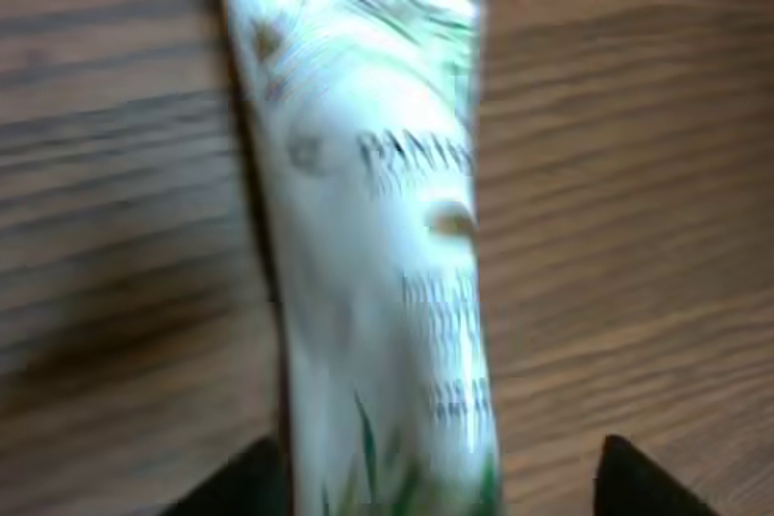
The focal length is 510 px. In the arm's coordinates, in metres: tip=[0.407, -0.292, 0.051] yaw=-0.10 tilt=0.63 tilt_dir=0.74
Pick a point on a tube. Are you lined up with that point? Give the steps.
Tube: at (357, 68)
Spot straight below the gripper: (382, 432)
Gap right in the image ≈ -0.006 m
Gap up in the image ≈ 0.083 m
Image right, in the arm's axes = (cos(yaw), sin(yaw)) = (cos(-0.10), sin(-0.10)) = (0.995, -0.100)
Image up, in the arm's axes = (-sin(yaw), cos(yaw)) = (0.100, 0.995)
Move = gap right * image right + gap up * image up = -0.006 * (0.995, -0.100) + 0.083 * (0.100, 0.995) = (0.002, 0.083) m
Target = tip + move = (0.407, -0.292) + (0.002, 0.083) = (0.409, -0.209) m
Distance to move = sqrt(0.002^2 + 0.083^2) = 0.083 m
Lined up (within 0.02 m)? 0.083 >= 0.02, so no
